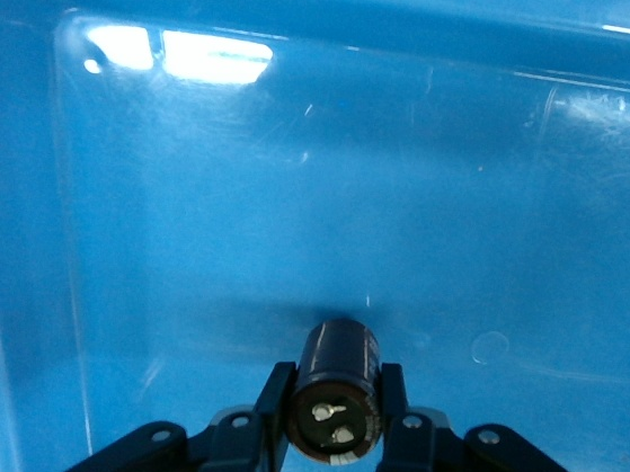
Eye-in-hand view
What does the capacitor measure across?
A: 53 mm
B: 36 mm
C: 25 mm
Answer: C
